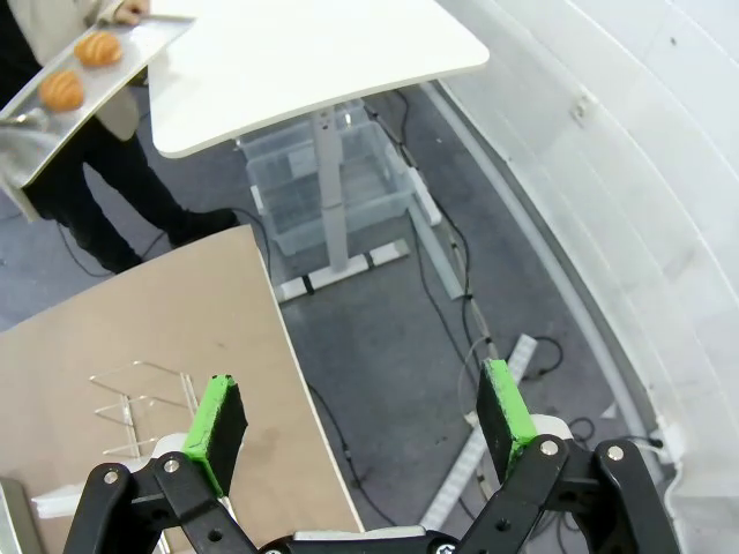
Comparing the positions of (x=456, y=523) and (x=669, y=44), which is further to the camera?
(x=456, y=523)

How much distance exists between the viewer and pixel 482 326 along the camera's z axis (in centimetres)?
136.1

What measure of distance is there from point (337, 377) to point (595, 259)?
3.055 ft

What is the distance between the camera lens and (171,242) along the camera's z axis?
1445mm

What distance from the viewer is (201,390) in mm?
423

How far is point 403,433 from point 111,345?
96.7 cm

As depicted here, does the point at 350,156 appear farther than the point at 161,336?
Yes

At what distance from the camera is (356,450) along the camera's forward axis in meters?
1.21

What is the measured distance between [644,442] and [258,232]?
1564 millimetres

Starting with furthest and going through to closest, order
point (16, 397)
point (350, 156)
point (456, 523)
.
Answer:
point (350, 156), point (456, 523), point (16, 397)

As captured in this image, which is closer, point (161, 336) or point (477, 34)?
point (161, 336)

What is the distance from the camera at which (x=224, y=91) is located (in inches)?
23.94

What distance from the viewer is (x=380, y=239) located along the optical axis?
1490 millimetres

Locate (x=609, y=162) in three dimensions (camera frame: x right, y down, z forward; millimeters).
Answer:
(686, -356, 1034)

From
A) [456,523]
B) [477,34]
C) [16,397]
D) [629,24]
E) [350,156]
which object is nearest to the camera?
[16,397]

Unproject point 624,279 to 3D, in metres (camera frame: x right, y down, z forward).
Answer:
(0.795, -0.020, 1.148)

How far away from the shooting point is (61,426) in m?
0.40

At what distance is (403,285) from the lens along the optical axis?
141.8cm

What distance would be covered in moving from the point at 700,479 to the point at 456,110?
1724 millimetres

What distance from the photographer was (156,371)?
431 mm

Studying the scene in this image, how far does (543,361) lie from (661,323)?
0.42 metres

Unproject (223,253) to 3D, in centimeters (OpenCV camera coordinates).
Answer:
(-17.6, -4.0, 48.7)

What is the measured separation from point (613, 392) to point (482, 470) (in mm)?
546
